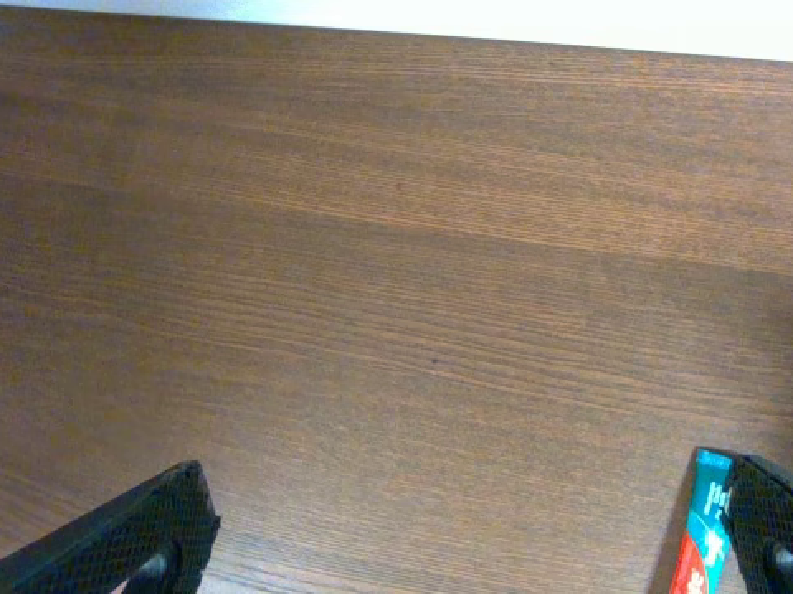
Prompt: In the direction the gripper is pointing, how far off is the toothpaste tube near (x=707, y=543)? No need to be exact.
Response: about 6 inches

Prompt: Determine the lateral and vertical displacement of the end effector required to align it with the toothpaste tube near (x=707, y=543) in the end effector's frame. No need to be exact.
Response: 6 inches right, 8 inches down

